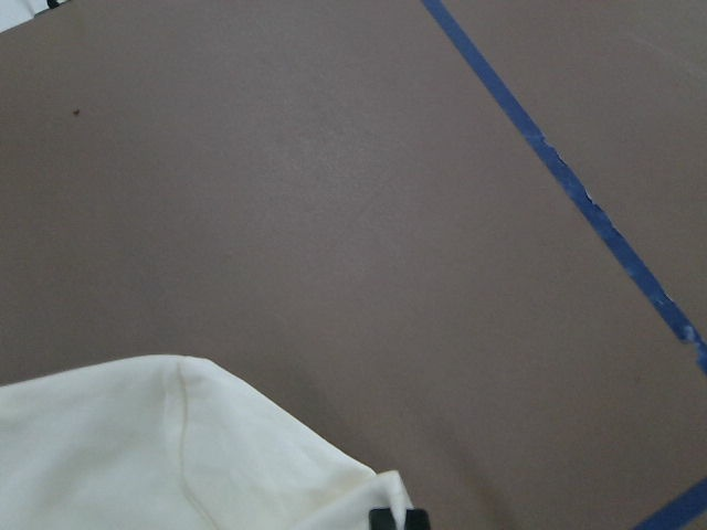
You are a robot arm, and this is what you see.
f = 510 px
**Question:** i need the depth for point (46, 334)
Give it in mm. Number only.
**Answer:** 252

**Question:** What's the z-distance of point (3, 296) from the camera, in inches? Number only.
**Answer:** 10.2

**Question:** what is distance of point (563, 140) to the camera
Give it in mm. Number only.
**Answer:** 279

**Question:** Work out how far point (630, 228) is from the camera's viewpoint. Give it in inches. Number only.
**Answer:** 10.3

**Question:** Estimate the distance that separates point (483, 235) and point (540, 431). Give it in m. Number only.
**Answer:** 0.097

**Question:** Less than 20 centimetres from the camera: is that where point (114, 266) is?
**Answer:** no

